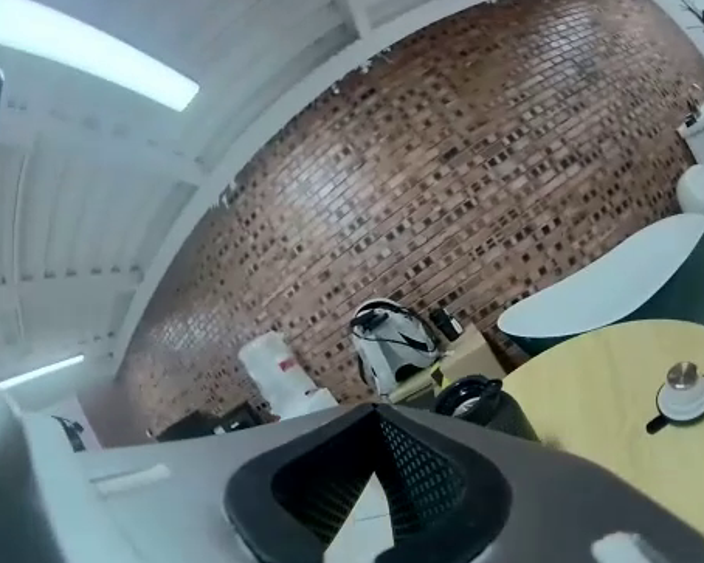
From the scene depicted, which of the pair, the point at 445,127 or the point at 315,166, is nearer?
the point at 445,127

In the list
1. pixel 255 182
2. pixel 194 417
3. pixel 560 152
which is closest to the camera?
pixel 560 152

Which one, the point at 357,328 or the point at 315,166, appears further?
the point at 315,166

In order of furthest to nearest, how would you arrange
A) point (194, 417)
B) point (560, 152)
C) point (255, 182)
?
1. point (194, 417)
2. point (255, 182)
3. point (560, 152)

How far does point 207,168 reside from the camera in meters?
1.76

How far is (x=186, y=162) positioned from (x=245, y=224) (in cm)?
83.3

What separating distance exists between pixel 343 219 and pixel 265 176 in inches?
27.15

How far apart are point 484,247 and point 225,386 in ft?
7.41

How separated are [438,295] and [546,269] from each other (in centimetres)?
63.6

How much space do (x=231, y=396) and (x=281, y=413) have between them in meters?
0.93

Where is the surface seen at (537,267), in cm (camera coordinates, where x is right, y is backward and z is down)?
(99.8, -104.4, -9.3)

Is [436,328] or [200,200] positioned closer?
[436,328]

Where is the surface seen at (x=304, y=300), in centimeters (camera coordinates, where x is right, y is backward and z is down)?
(-30.7, -150.6, 11.8)

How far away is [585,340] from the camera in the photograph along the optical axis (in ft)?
1.28

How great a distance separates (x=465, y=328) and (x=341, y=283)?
2.481ft

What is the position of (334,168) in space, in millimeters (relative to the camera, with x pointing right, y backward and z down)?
(-119, -1389, -698)

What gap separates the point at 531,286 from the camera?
1.06 metres

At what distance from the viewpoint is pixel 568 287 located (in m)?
0.92

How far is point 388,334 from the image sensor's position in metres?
0.96

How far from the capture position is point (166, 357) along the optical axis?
7.044ft

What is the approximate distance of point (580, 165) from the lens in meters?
0.91

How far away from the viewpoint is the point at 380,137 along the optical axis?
1.28 metres

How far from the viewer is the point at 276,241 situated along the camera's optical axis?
5.100 ft
